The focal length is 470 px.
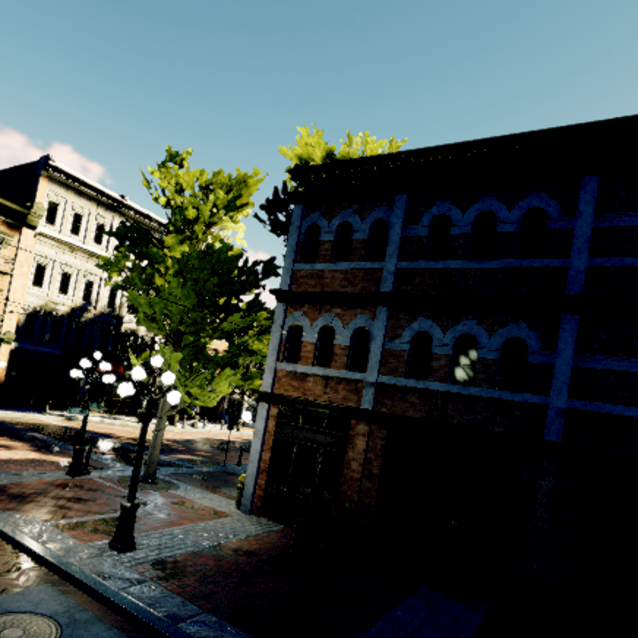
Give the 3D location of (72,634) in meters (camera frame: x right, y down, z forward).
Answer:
(-3.15, 4.02, 5.32)

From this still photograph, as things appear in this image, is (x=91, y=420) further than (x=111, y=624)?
Yes

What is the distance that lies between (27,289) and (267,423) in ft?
68.7

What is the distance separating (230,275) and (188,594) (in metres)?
9.14

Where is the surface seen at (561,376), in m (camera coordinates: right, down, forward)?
(4.68, 1.18, 9.46)

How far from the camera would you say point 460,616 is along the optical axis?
8.06 m

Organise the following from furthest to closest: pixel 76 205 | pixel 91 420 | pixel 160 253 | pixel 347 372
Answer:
pixel 76 205 > pixel 91 420 > pixel 160 253 > pixel 347 372

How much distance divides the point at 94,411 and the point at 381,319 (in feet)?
83.3

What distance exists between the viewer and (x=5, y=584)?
6213 millimetres

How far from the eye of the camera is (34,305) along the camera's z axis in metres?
26.2

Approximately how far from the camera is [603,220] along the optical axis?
9.99 metres

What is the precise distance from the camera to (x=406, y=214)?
1210 centimetres

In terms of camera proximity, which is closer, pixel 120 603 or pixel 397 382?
pixel 120 603

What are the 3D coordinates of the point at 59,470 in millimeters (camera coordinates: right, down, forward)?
(-8081, 4708, 13508)

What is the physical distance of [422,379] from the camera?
11.1m

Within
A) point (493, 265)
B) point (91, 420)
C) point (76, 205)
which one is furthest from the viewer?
point (76, 205)

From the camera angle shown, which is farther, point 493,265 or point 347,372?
point 347,372

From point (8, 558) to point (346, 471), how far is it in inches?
283

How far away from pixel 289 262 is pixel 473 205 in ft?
16.0

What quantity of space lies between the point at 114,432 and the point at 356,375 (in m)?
17.7

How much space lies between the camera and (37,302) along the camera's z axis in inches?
1040

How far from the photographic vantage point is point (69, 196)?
28.1 metres

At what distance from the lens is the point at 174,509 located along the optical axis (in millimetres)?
11291
